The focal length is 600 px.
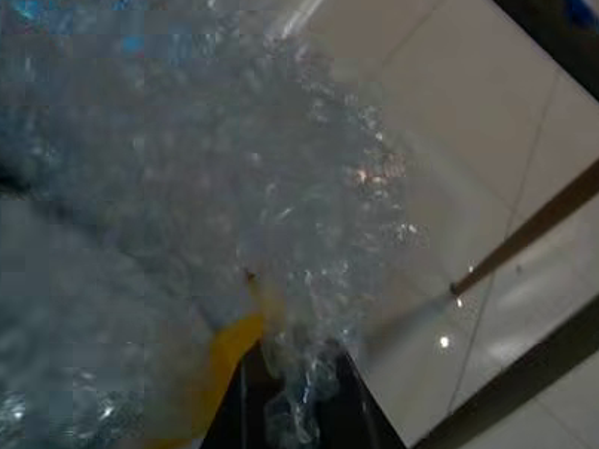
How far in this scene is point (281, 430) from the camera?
0.255ft

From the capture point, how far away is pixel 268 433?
0.253 feet

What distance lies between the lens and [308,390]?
8.2 centimetres

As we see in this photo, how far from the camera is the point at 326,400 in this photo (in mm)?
81

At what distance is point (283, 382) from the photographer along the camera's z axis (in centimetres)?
8.3

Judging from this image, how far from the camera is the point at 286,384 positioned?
0.083 meters

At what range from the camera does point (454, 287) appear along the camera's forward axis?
1309 millimetres

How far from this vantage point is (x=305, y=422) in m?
0.078
